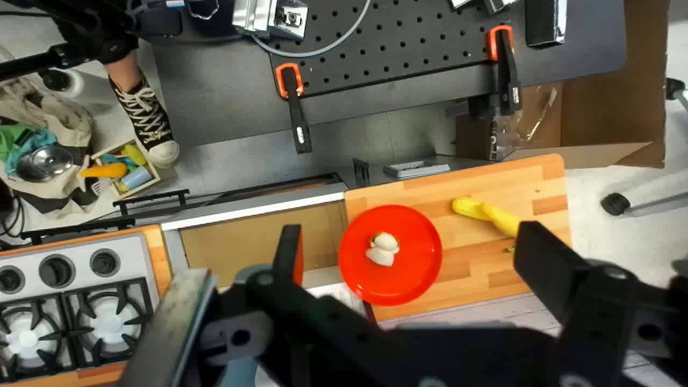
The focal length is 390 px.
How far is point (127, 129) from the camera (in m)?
1.21
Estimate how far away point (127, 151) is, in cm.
110.8
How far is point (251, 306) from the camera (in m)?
0.11
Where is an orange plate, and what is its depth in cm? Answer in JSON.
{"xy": [414, 271], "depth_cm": 72.1}
